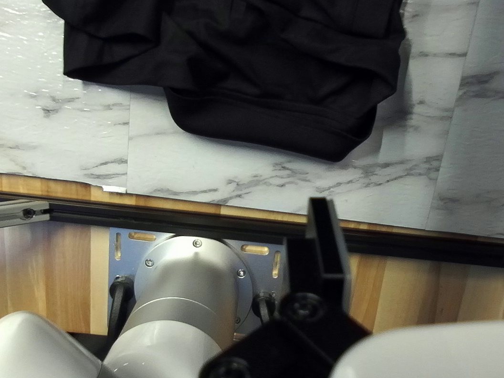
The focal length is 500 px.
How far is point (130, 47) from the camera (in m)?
0.447
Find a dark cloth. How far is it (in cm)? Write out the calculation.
Pixel: (251, 26)
Endpoints: (64, 53), (398, 53)
Size in the image = 398 - 64 = 334 px
Real size ~ 29.3 cm
Depth = focal length * real size / size in the image = 500 * 29.3 / 334 = 43.9 cm
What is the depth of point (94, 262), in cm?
54.0
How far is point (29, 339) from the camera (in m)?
0.253
